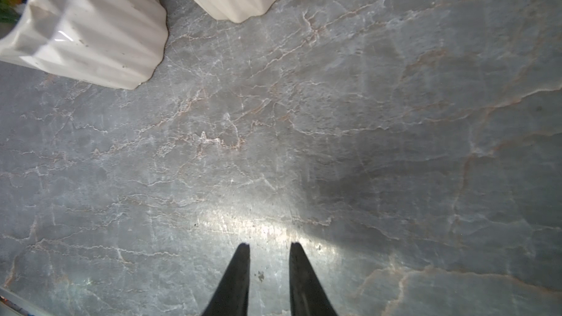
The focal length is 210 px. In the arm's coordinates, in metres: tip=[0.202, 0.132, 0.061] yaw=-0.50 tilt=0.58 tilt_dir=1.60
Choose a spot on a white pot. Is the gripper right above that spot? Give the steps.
White pot: pixel (89, 31)
Going straight down, the gripper lands at: (291, 219)
Gap right in the image ≈ -0.116 m
Gap up in the image ≈ 0.113 m
Image right, in the arm's axes = (cos(yaw), sin(yaw)) = (cos(-0.50), sin(-0.50)) = (0.878, -0.479)
Image up, in the arm's axes = (-sin(yaw), cos(yaw)) = (0.479, 0.878)
Move = gap right × image right + gap up × image up = -0.116 × (0.878, -0.479) + 0.113 × (0.479, 0.878) = (-0.048, 0.155) m
New position = tip + move = (0.202, 0.132) + (-0.048, 0.155) = (0.154, 0.287) m
Length of the move = √((-0.048)² + 0.155²) = 0.162 m
Lined up (within 0.02 m)? 0.162 ≥ 0.02, so no
